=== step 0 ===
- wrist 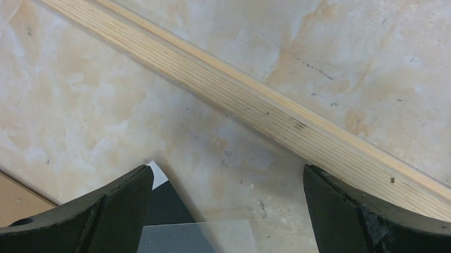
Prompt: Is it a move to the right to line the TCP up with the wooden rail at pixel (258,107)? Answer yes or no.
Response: yes

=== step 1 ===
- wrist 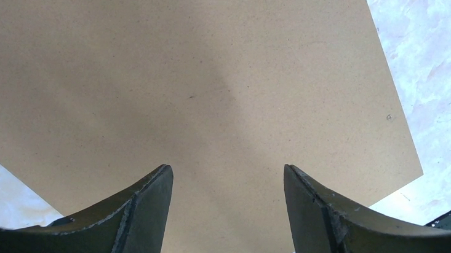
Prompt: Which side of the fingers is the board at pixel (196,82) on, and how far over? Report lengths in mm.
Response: 24 mm to the left

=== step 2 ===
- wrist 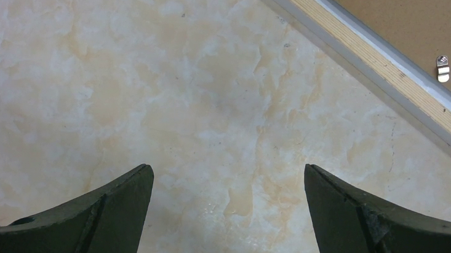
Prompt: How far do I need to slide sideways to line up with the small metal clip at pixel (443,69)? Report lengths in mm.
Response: 201 mm to the right

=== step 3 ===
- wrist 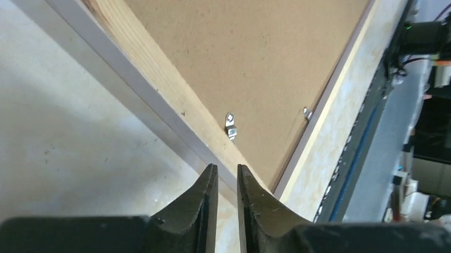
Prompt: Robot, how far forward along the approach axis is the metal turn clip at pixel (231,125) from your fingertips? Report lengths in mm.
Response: around 40 mm

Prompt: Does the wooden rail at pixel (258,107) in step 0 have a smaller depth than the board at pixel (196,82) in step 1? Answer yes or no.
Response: yes

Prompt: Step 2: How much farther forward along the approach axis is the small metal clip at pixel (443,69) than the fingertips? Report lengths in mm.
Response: around 127 mm

